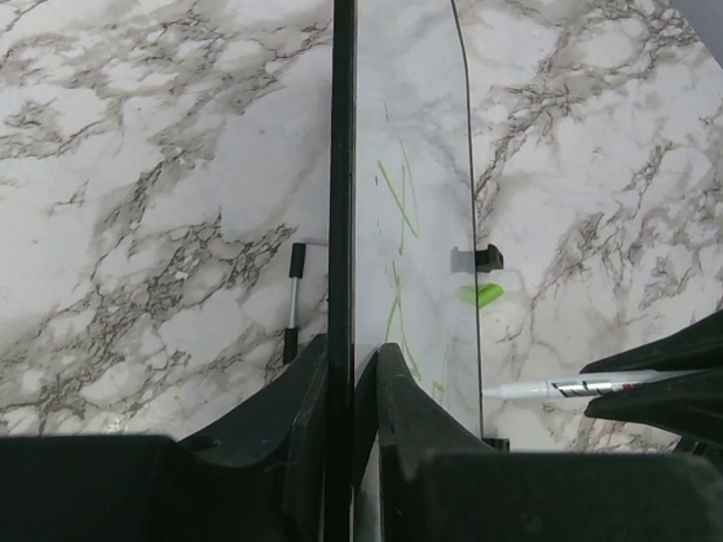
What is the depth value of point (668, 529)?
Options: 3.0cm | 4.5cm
3.0cm
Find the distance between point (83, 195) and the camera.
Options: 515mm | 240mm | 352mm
352mm
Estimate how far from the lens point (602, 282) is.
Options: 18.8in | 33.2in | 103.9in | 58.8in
18.8in
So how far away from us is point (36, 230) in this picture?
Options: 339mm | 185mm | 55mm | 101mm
339mm
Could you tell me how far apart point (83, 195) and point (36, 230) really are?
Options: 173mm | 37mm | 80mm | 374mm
37mm
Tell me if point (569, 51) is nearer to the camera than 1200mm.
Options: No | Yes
Yes
